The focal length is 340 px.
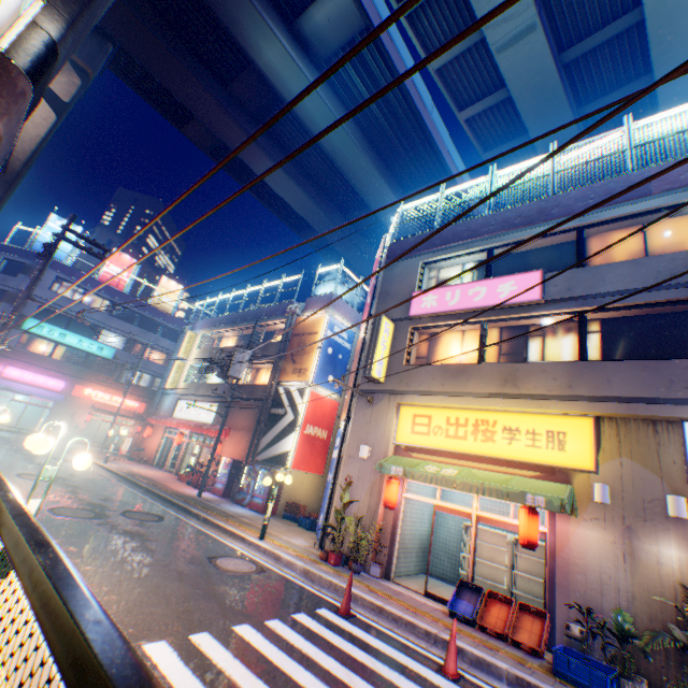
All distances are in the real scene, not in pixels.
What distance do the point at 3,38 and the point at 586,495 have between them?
16.7 metres

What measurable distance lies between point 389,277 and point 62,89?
73.4 feet

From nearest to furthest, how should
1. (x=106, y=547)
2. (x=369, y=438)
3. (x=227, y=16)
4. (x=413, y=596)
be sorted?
(x=106, y=547), (x=413, y=596), (x=369, y=438), (x=227, y=16)

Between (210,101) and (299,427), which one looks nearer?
(299,427)

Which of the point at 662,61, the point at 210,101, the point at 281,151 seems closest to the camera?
the point at 662,61

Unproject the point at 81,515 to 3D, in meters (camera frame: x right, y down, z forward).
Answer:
(-7.92, 5.16, 10.36)

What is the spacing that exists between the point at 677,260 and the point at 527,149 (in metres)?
17.9

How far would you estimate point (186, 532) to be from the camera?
36.6 feet

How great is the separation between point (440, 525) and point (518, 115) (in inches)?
913

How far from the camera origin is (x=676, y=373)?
7.97m

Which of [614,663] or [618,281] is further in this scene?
[618,281]

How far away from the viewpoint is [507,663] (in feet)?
21.4

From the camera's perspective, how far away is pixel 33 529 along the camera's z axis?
3.65 feet

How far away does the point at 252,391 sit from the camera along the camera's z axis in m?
22.4

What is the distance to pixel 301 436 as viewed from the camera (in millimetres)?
18547

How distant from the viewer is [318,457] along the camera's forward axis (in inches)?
765

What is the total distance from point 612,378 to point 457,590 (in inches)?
264

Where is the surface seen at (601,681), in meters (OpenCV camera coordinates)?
(4.51, 5.91, 6.03)

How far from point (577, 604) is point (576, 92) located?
2408 cm

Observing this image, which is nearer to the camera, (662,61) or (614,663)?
(614,663)

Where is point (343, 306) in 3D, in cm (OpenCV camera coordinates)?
(-3, -238, 2206)

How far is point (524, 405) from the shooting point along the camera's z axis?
9.68 metres

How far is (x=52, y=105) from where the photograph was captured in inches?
770
